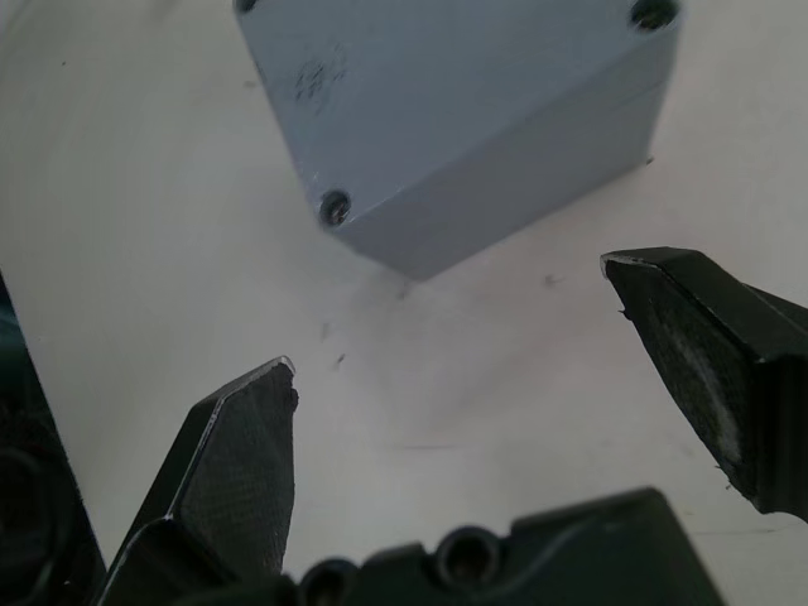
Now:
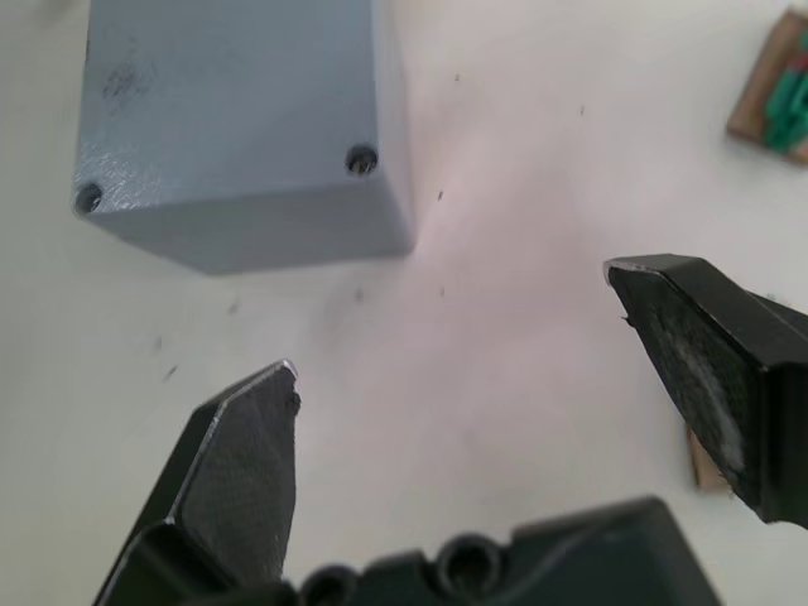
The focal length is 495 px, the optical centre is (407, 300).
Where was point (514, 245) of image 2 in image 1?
hidden
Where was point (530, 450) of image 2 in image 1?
[756, 544]
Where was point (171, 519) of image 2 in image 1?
on the gripper
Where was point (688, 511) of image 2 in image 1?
out of view
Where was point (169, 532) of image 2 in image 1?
on the gripper
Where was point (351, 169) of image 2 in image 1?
moved
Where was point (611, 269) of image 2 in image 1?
on the gripper
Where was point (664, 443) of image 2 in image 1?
out of view
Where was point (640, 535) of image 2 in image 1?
on the gripper
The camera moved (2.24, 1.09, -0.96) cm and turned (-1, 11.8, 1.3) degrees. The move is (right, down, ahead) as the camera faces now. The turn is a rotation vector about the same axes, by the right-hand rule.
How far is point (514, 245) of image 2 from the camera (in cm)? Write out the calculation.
Same point in image 1: hidden, so can't triangulate
Depth by eye ≈ 14.9 cm
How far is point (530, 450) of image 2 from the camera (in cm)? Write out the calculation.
Same point in image 1: (756, 544)
Lens distortion: small
Without the rotation = (756, 544) rotated by (1, -11.8, -1.3) degrees = (624, 501)
Disparity in x = 624 - 530 = 94 px
Pixels from centre = 624 - 407 = 217 px
Depth = (focal length * move right - pixels from centre * move ahead) / disparity = (495 * 2.24 - 217 * (-0.96)) / 94 = (1108.8 - (-208.32)) / 94 = 1317.12 / 94 = 14.0 cm
